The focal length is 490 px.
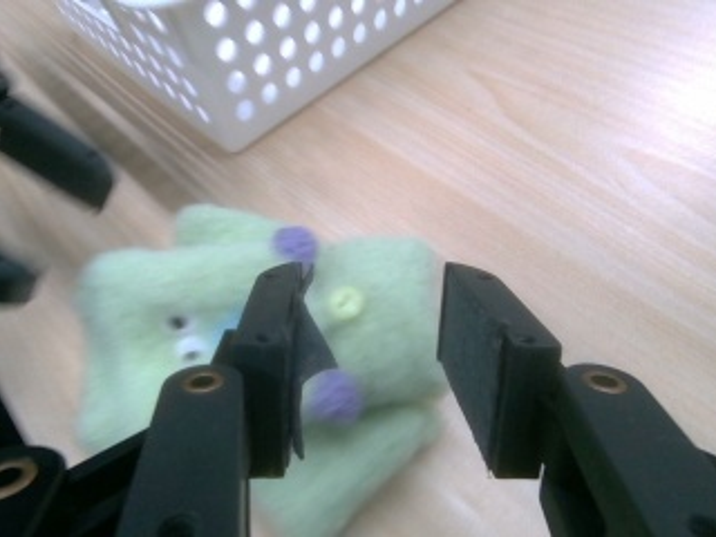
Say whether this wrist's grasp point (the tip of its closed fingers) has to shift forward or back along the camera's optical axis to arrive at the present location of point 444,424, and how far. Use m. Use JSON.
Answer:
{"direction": "forward", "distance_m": 0.049}

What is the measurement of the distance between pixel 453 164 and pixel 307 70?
84 millimetres

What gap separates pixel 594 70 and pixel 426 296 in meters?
0.18

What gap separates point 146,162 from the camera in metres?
0.24

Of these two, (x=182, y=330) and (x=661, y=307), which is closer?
(x=182, y=330)

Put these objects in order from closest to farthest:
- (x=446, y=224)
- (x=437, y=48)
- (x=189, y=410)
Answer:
(x=189, y=410) < (x=446, y=224) < (x=437, y=48)

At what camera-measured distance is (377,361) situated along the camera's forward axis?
0.430 feet

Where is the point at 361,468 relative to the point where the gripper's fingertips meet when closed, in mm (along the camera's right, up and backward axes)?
(-1, -45, -13)

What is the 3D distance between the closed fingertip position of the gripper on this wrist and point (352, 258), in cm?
5.0

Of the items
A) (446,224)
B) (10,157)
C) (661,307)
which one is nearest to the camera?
(10,157)

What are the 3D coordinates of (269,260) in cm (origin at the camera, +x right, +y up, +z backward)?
(-2.4, 0.2, -12.9)

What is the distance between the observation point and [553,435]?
71 mm

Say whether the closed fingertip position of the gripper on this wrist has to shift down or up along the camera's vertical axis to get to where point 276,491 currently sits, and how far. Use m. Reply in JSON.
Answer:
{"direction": "down", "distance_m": 0.047}

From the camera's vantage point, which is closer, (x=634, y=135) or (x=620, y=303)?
(x=620, y=303)

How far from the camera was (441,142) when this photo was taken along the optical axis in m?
0.23

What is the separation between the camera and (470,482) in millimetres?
152

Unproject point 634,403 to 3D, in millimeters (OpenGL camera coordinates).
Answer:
(35, -17, -65)

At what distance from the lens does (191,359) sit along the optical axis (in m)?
0.12

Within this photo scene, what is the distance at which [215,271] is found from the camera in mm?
121

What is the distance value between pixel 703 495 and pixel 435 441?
4.48 inches

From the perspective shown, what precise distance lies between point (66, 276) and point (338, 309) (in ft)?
0.46

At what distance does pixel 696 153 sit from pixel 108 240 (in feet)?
0.86

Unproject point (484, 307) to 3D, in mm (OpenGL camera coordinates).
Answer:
(21, -6, -81)

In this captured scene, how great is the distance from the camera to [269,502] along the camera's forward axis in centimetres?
11.3

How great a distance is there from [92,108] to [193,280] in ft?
0.68

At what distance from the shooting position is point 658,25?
0.27 m

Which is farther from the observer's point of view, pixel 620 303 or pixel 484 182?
pixel 484 182
